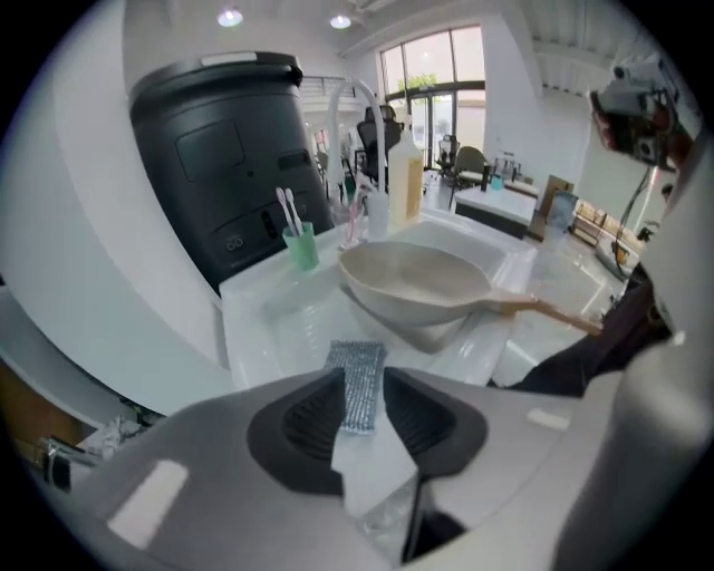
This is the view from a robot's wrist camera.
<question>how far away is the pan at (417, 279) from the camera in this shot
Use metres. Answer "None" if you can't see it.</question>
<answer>0.429 meters</answer>
